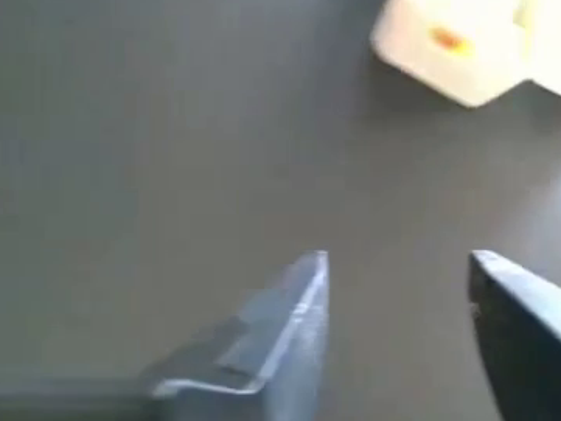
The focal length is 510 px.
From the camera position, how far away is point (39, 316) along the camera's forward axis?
319 millimetres

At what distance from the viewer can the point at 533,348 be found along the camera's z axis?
0.074 metres

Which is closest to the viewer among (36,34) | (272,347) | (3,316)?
(272,347)

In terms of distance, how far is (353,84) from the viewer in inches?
16.46

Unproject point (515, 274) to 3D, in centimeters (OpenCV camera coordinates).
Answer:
(4.2, 1.2, 8.6)

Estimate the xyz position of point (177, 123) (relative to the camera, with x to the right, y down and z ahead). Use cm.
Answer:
(-7.1, -6.2, 37.4)

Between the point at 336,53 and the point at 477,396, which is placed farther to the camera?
the point at 336,53

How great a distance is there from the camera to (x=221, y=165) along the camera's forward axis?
37.1 centimetres

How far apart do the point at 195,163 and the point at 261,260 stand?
0.082 m

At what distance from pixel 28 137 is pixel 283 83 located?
179mm

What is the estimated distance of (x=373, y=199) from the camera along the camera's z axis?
1.276 ft

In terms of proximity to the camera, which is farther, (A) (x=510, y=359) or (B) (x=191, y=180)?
(B) (x=191, y=180)

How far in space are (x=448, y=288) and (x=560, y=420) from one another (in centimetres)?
32.5

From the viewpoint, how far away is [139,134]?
0.366 metres

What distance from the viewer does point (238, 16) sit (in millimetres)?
413

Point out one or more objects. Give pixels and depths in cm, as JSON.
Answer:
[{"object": "table", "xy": [395, 322], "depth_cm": 36.2}]

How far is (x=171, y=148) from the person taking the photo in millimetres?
367

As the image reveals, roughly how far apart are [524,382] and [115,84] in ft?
1.160
